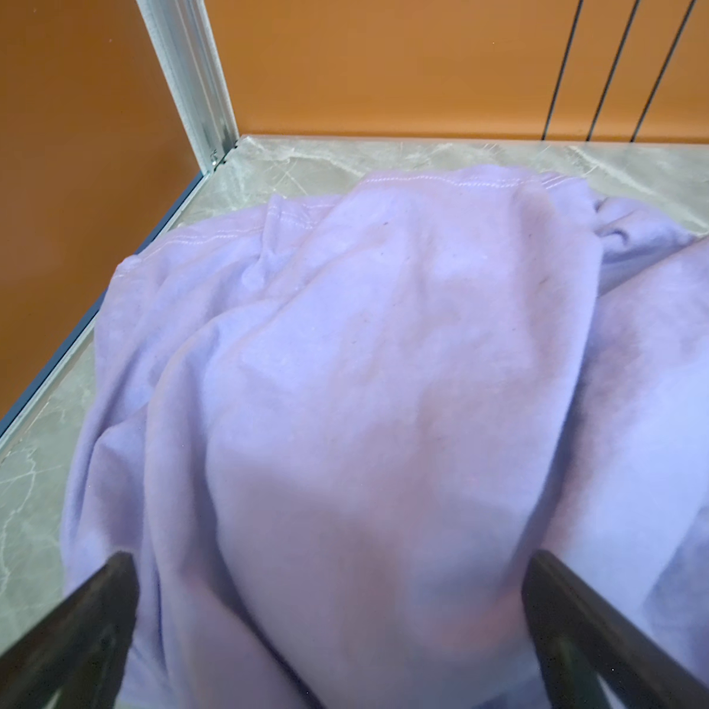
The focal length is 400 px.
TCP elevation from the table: 79 mm.
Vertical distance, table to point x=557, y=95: 16 mm.
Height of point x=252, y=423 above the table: 32 mm.
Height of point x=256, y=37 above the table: 66 mm.
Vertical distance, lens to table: 184 mm.
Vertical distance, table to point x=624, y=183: 0 mm.
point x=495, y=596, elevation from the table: 59 mm.
